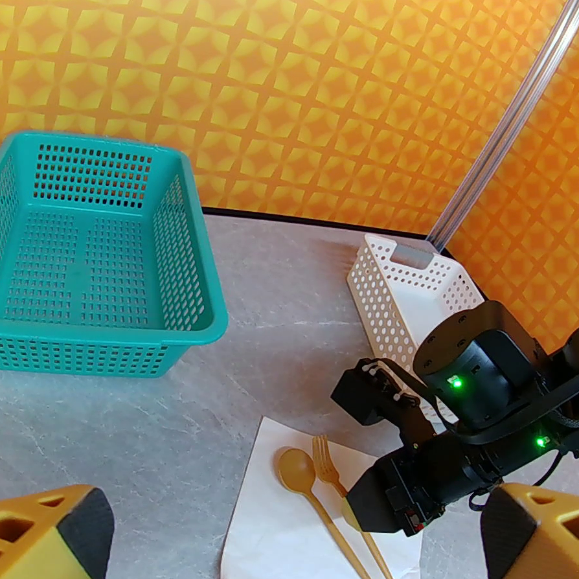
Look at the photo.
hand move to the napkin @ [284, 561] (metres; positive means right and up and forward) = 0.009, -0.272, 0.122
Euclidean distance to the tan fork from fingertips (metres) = 0.350
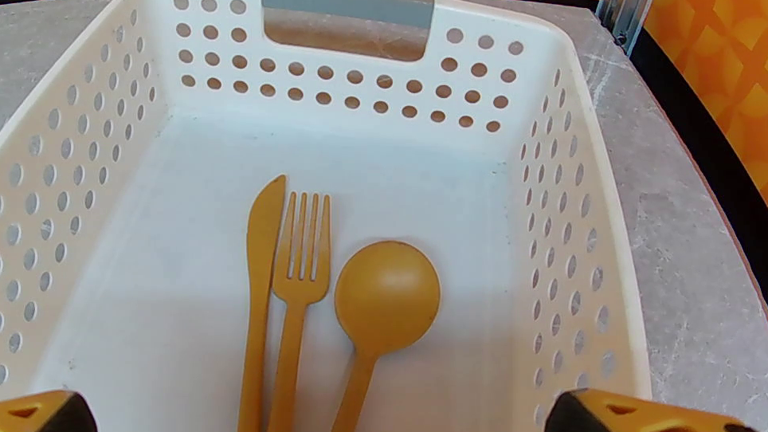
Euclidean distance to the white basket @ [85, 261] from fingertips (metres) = 0.166
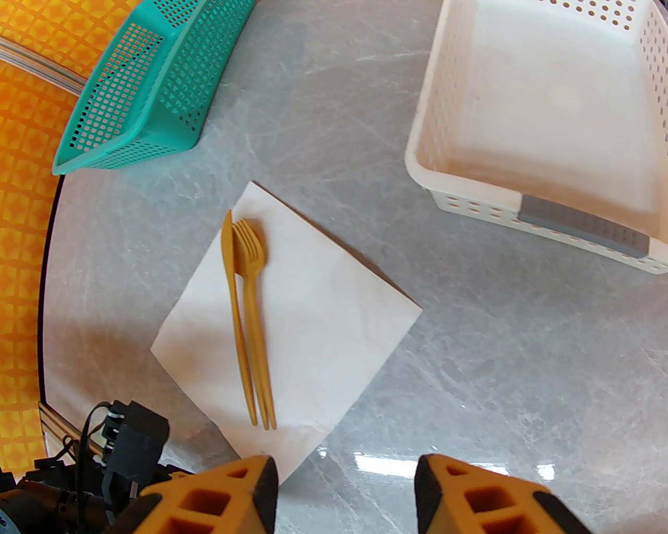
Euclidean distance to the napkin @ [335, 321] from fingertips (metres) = 0.180
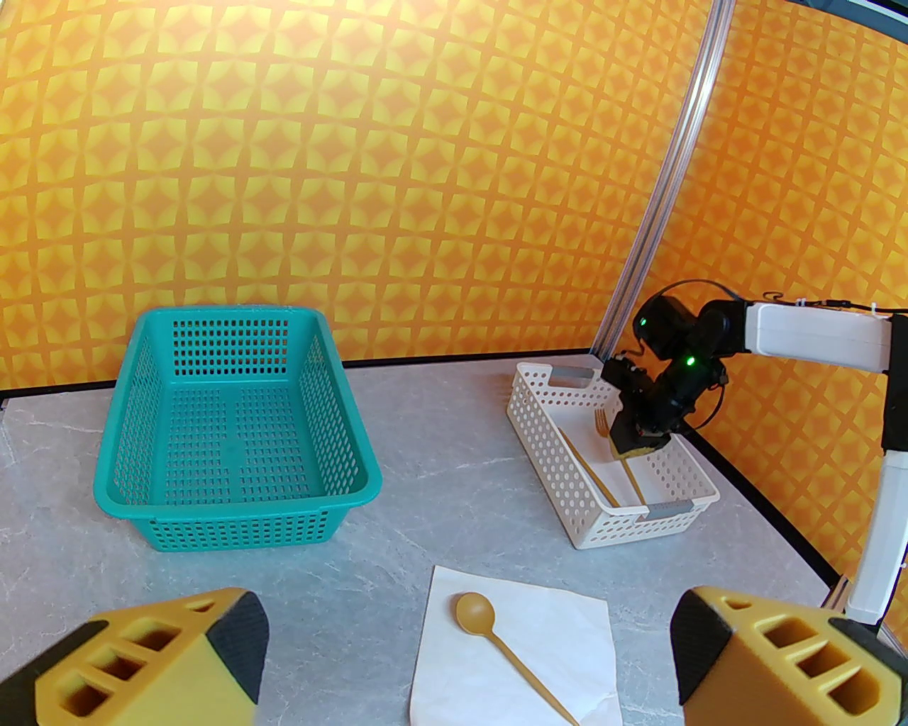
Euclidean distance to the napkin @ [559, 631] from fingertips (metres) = 0.405
